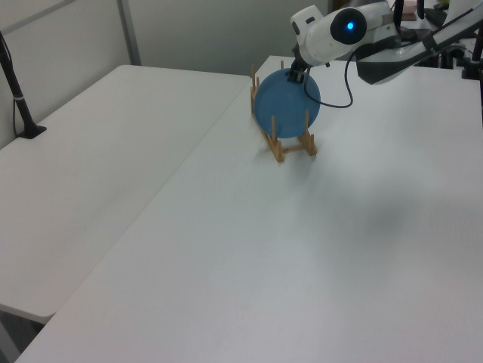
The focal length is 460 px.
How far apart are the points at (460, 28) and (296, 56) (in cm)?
37.2
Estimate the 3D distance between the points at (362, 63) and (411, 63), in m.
0.100
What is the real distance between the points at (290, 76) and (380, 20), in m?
0.290
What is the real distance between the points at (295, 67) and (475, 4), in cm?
44.9
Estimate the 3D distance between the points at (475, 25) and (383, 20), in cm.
17.4
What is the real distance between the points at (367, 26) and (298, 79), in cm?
26.7
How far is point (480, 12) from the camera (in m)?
0.860
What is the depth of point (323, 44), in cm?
95.7
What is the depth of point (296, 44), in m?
1.115
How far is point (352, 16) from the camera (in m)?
0.908
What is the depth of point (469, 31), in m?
0.887
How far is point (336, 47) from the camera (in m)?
0.933
